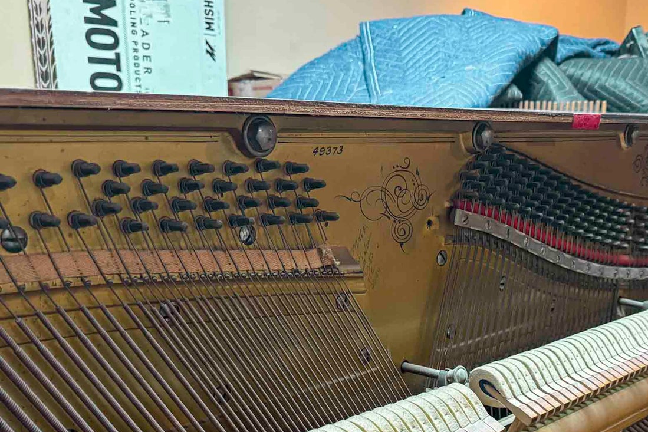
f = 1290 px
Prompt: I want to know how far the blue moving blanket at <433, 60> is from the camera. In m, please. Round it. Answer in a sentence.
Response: It's roughly 2.5 m from the lens.

